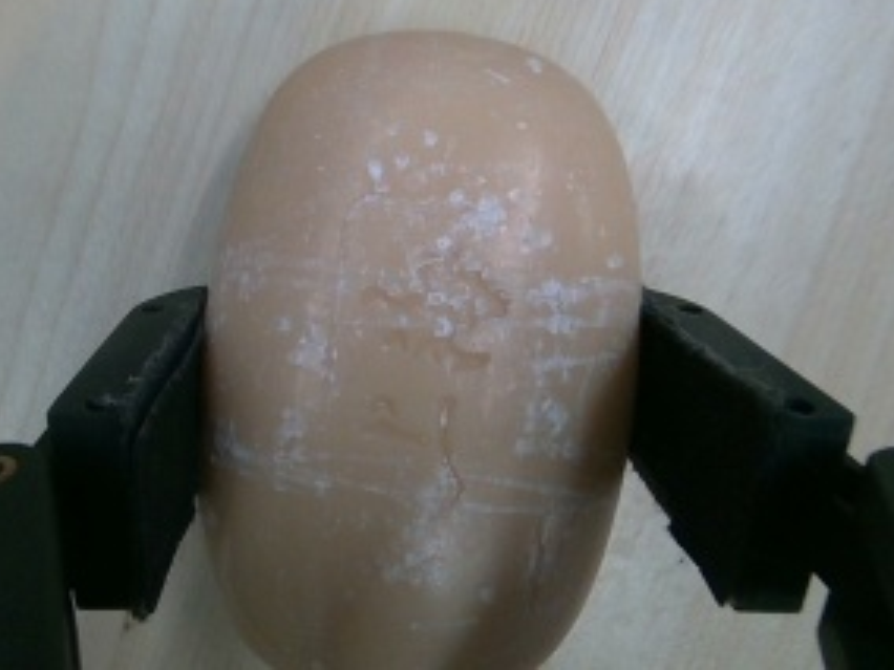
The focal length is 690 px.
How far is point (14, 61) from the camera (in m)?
0.112
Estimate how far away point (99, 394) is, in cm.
6.9
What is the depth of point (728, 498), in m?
0.072
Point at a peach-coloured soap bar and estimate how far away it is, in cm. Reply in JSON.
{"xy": [423, 303], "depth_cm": 7.5}
